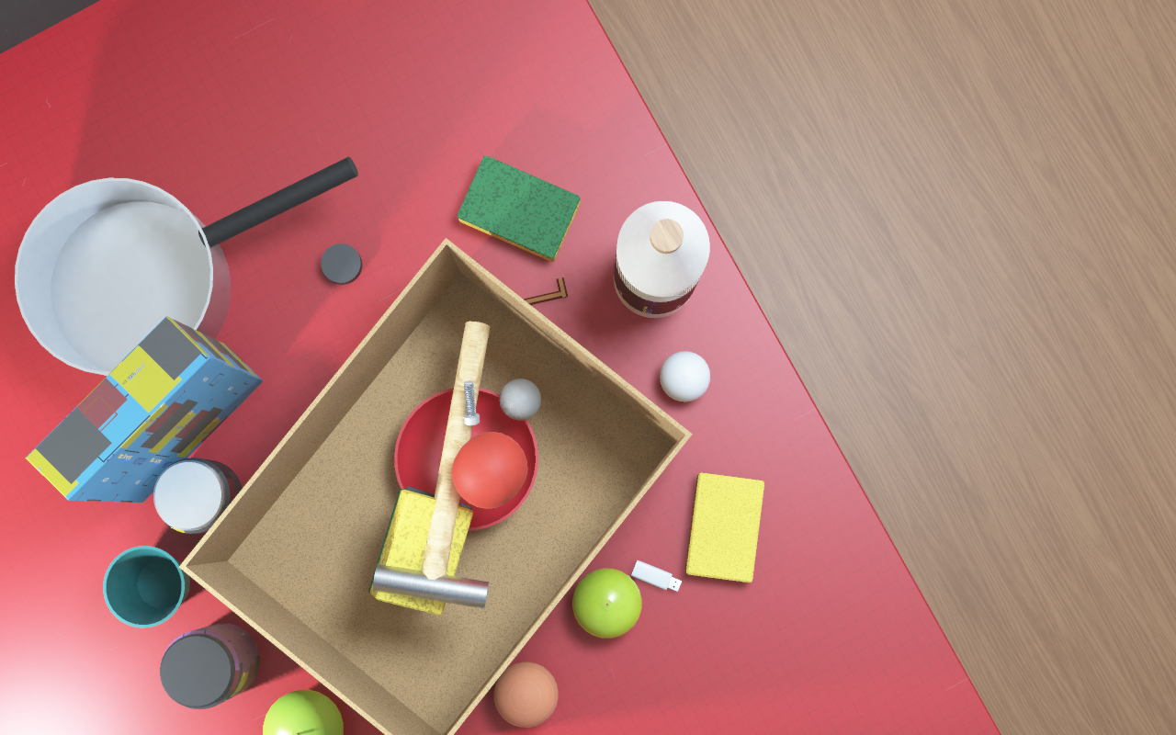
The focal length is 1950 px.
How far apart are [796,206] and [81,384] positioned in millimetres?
1169

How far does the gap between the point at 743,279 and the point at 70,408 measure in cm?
72.8

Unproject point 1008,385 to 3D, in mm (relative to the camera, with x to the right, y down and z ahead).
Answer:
(608, 26, 2822)

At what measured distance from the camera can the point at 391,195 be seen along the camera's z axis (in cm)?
208.6

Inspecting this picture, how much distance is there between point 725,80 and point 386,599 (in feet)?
4.00

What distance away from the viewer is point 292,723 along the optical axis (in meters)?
1.97

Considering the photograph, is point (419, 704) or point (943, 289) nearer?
point (419, 704)

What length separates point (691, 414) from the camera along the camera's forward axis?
2.07m

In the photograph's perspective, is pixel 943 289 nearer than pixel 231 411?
No

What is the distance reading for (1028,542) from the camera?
280.5 cm

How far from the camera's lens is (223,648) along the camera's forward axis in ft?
6.25

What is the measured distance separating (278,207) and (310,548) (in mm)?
366

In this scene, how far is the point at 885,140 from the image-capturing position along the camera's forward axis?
2.85m

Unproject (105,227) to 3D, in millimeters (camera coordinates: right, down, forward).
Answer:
(-514, -149, 2078)

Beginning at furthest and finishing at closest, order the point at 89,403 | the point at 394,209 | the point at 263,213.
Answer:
the point at 394,209, the point at 263,213, the point at 89,403

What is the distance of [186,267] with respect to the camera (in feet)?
6.81

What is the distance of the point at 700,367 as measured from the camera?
79.75 inches
